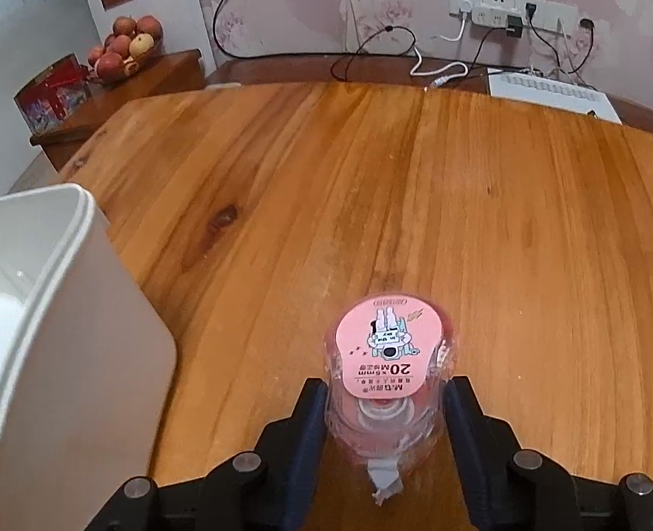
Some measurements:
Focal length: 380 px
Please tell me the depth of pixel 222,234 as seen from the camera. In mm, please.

approximately 211 mm

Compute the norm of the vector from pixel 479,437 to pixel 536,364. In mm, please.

approximately 80 mm

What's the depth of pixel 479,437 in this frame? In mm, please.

approximately 77 mm

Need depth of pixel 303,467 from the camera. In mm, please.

approximately 77 mm

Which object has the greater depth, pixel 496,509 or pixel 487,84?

pixel 487,84

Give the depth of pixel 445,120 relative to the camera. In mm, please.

approximately 251 mm

